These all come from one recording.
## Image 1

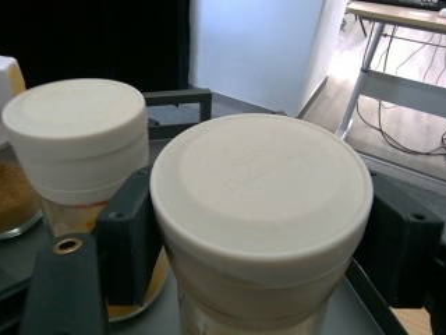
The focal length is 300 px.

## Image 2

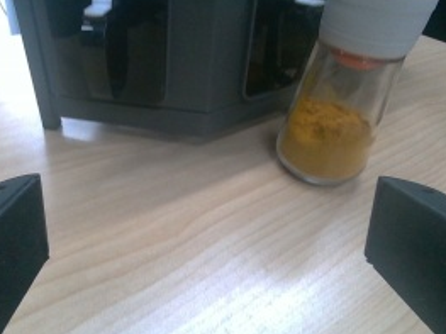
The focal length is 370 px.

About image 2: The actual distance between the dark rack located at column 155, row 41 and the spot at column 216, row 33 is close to 0.04 m.
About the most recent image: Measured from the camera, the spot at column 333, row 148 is 0.26 m away.
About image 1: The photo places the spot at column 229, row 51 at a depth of 1.69 m.
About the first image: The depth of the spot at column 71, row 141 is 0.11 m.
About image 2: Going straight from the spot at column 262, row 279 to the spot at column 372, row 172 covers 0.15 m.
